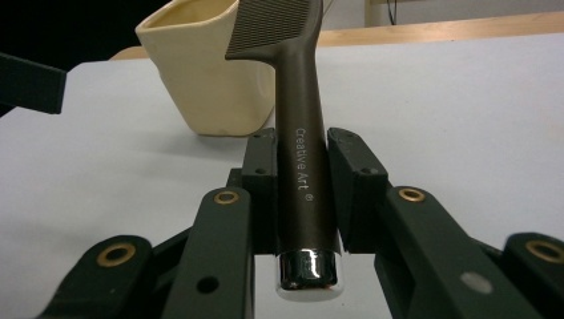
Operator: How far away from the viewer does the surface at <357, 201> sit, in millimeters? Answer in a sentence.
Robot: The z-distance from the camera to the surface at <357, 201> is 72 mm.
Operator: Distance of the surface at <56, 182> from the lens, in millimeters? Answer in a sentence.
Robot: Along the camera's viewing axis, the surface at <56, 182> is 289 mm out.
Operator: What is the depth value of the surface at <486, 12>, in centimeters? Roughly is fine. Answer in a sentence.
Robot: The camera sees the surface at <486, 12> at a depth of 155 cm.
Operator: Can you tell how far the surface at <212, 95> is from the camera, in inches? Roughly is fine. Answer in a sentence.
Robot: Along the camera's viewing axis, the surface at <212, 95> is 9 in out.
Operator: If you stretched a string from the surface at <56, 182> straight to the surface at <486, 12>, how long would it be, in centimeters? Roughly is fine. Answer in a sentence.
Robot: In the real scene, the surface at <56, 182> and the surface at <486, 12> are separated by 202 cm, point to point.
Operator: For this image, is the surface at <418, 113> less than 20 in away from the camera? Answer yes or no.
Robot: yes
